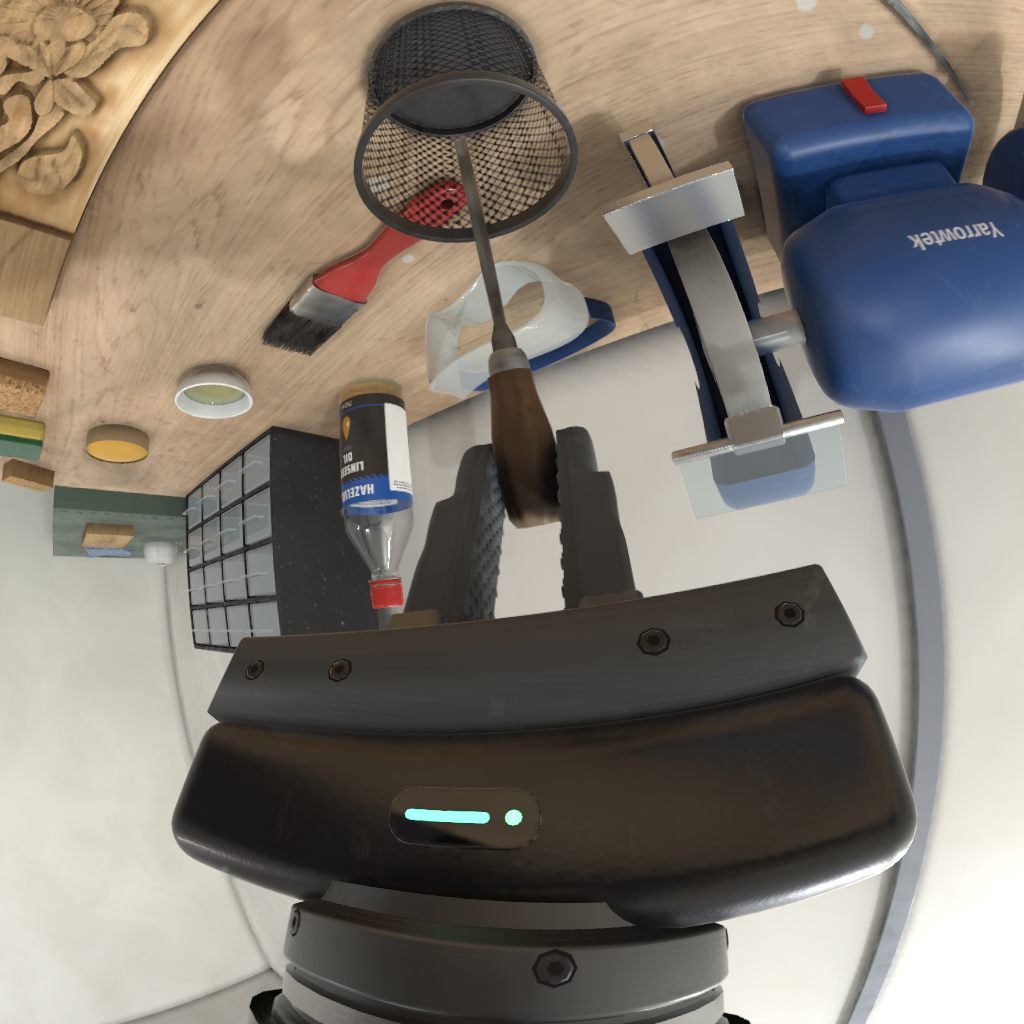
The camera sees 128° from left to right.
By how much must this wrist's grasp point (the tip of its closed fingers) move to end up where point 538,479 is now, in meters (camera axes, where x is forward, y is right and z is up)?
(-0.016, 0.002, -0.007)

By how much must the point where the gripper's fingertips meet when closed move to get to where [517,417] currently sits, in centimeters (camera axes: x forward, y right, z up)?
(-1.5, -0.5, 1.2)

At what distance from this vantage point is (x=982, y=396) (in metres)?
0.26

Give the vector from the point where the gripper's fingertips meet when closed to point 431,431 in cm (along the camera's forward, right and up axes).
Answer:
(47.1, -11.8, 9.5)

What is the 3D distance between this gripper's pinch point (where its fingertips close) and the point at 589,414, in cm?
36.3

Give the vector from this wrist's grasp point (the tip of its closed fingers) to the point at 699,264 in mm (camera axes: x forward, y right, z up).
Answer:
(25, 80, 97)

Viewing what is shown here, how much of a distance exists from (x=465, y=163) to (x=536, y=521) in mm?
142

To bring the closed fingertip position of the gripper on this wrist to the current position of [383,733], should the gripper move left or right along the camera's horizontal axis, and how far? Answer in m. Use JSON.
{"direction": "left", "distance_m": 0.025}

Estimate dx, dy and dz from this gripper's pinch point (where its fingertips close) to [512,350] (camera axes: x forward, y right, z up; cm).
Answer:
(-1.2, -0.6, 3.5)

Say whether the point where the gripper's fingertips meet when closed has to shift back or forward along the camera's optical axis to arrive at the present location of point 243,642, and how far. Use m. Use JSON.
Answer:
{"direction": "back", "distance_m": 0.072}

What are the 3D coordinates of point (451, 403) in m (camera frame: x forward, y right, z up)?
(0.578, -0.078, 0.141)

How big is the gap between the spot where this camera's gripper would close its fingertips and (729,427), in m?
0.08

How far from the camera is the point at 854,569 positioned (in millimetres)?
336

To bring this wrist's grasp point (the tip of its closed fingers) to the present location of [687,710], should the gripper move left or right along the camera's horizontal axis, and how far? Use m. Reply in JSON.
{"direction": "right", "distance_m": 0.017}

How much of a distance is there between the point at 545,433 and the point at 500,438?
0.046ft

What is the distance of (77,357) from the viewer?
0.27 m

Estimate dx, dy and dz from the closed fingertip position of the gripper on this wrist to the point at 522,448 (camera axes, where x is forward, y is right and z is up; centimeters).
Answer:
(-1.6, -0.3, 0.2)

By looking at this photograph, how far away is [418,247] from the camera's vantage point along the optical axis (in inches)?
11.31

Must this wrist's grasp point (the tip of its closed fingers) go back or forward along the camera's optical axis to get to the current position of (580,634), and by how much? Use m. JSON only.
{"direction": "back", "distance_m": 0.088}
